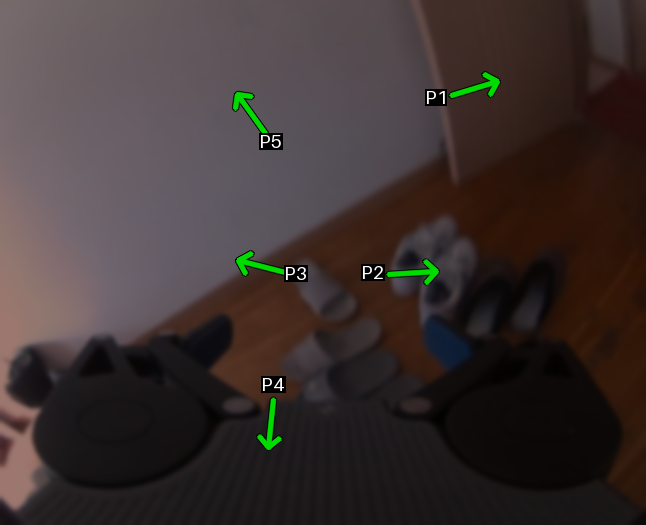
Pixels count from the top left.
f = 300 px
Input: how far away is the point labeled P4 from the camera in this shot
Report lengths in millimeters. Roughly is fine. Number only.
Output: 44
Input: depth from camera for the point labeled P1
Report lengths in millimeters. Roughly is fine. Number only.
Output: 642
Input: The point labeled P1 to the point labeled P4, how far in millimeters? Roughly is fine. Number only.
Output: 921
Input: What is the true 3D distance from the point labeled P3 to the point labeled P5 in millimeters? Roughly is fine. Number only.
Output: 494
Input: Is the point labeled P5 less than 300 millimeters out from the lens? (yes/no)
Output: No.
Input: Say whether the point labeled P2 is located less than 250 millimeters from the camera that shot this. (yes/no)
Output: No.
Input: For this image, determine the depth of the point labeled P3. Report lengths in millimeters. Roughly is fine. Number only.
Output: 888
